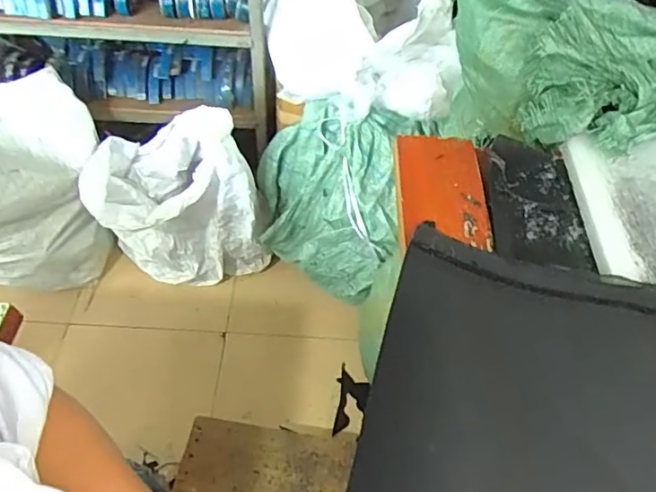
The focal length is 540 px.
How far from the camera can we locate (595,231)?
684 mm

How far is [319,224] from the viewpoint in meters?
1.542

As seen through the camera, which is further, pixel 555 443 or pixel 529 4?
pixel 529 4

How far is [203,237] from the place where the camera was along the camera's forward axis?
1.660 meters

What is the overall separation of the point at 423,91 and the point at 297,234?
0.560m

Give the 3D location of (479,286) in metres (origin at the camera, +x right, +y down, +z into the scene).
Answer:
(0.169, 0.045, 0.602)

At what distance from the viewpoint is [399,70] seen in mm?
1399

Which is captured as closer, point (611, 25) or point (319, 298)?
point (611, 25)

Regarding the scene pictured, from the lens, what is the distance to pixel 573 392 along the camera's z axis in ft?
1.756

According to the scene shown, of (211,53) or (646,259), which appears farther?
(211,53)

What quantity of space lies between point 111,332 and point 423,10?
49.09 inches

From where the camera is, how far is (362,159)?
1.438m

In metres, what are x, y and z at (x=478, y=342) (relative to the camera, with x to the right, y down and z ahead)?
(0.157, 0.100, 0.562)

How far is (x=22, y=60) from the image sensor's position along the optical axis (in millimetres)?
1477

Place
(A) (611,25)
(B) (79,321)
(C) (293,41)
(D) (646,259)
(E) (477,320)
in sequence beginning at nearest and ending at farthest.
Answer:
(E) (477,320)
(D) (646,259)
(A) (611,25)
(C) (293,41)
(B) (79,321)

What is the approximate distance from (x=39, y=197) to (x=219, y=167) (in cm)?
48.3

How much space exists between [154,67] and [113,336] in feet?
2.595

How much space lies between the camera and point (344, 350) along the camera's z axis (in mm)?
1665

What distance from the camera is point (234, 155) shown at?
1.420m

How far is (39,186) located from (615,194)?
1352 mm

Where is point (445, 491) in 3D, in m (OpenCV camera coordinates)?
(0.101, 0.211, 0.466)

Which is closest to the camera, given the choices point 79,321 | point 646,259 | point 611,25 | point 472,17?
point 646,259

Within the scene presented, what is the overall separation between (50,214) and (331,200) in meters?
0.755
